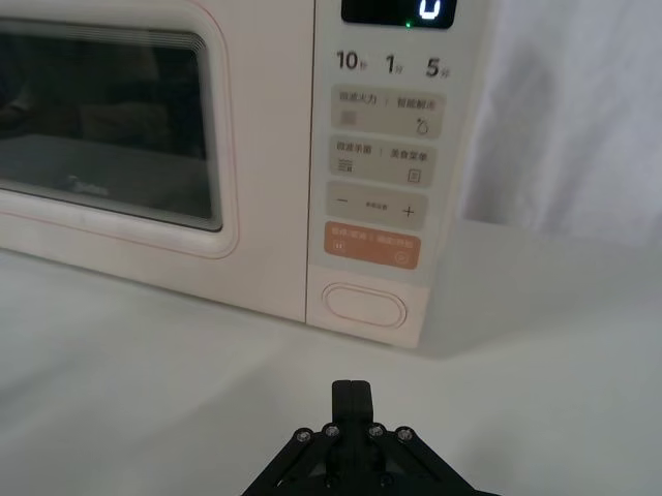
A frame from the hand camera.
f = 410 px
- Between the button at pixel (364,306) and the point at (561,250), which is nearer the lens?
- The button at pixel (364,306).
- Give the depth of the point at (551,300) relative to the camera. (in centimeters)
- 35.8 cm.
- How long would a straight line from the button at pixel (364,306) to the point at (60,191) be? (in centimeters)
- 24.9 cm.
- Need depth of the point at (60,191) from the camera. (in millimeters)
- 312 mm.
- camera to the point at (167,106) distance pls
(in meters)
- 0.250 m.
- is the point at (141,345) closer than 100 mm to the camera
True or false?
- False.
